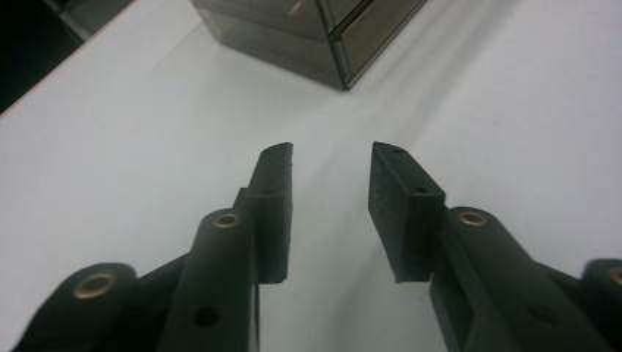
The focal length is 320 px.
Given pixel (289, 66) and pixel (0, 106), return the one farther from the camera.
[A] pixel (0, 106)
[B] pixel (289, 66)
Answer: A
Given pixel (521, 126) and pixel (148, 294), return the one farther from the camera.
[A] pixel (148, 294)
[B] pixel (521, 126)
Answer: B
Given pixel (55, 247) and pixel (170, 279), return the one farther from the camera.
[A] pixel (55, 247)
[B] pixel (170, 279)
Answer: A
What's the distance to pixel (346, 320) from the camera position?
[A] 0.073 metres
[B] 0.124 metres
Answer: B
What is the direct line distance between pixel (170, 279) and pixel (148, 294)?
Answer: 0.005 metres.
